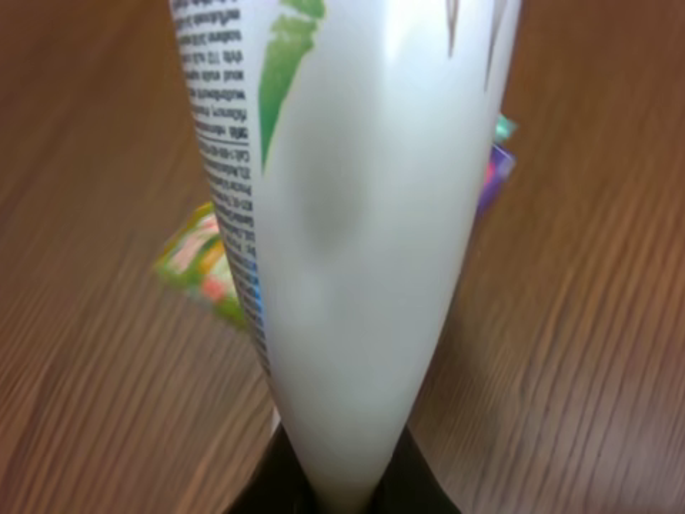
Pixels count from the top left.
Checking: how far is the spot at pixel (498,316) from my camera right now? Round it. The spot at pixel (498,316) sits about 0.32 meters away.
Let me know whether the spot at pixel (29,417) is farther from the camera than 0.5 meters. No.
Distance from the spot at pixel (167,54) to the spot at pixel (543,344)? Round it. roughly 0.35 meters
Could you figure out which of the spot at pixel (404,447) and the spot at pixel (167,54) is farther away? the spot at pixel (167,54)
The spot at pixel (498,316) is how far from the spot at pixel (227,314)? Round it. 0.18 meters
